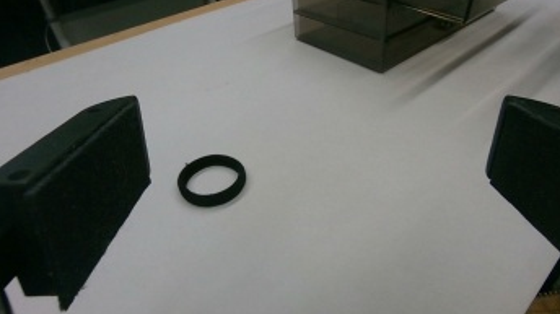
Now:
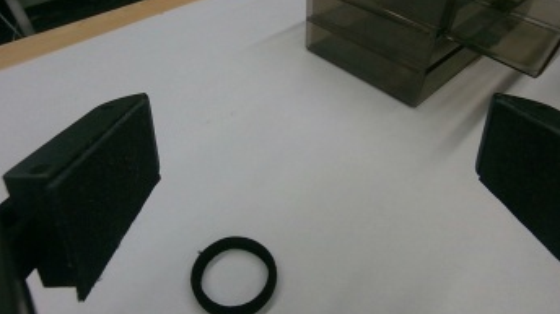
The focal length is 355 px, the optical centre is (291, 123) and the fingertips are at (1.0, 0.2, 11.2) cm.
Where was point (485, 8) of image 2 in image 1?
out of view
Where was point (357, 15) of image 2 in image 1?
[331, 1]
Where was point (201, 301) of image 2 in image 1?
[184, 195]
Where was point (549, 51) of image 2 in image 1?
out of view
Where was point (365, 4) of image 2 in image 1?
out of view
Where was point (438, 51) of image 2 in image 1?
[396, 22]
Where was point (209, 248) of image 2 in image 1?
[195, 161]
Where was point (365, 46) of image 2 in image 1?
[339, 26]
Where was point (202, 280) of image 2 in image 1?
[187, 183]
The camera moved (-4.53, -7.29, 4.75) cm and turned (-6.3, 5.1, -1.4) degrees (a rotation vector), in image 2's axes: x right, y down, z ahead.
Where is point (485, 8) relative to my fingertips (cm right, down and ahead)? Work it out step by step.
Same point in image 1: out of view, so can't triangulate
Estimated depth ≈ 22.7 cm
Right of the camera ≈ 12.6 cm
Down from the camera ≈ -7.4 cm
Offset = (right, down, depth) − fingertips = (12.6, -7.4, 22.7) − (1.0, 0.2, 11.2) = (11.6, -7.6, 11.5) cm
Between the fingers? no
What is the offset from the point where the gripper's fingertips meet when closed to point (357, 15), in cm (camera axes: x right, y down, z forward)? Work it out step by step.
Same point in image 1: (331, 1)
Lens distortion: small
With the camera's turn undone = (331, 1) rotated by (6.3, -5.1, 1.4) degrees = (304, -43)
Parallax in y = -43 − 15 = -58 px
Pixels from centre = -43 − 123 = -166 px
Depth = (focal length × move down − pixels from centre × move ahead) ÷ parallax = (355 × (-7.29) − (-166) × 4.75) ÷ (-58) = (-2587.95 − (-788.5)) ÷ (-58) = -1799.45 ÷ (-58) = 31.0 cm
Right of the camera = (x − centre x) × depth ÷ focal length = (357 − 291) × 31.0 ÷ 355 = 5.8 cm
Down from the camera = (y − centre y) × depth ÷ focal length = (15 − 123) × 31.0 ÷ 355 = -9.4 cm
Offset = (right, down, depth) − fingertips = (5.8, -9.4, 31.0) − (1.0, 0.2, 11.2) = (4.8, -9.6, 19.8) cm
Between the fingers? no
